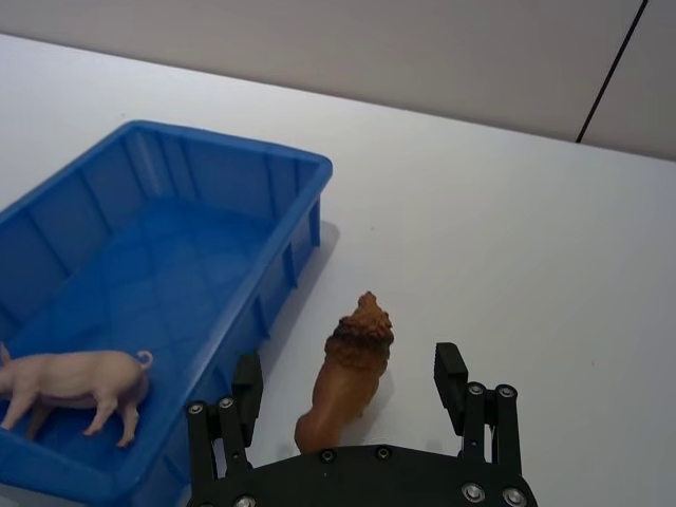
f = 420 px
[request] Please estimate how far the point at (638,222) lies from the point at (578,317).
A: 141 mm
B: 222 mm
C: 352 mm
D: 555 mm
[reply] A
[request] If I'm looking through this camera, how far away is the pink doll at (73,383)?
A: 935 mm
B: 220 mm
C: 356 mm
D: 577 mm
[reply] B
[request] Quick one: depth of the point at (645,68)?
A: 184 mm
B: 398 mm
C: 860 mm
[reply] B
[request] depth from camera for the point at (482,372)
A: 126 mm
B: 264 mm
C: 29 mm
D: 60 mm
[reply] B
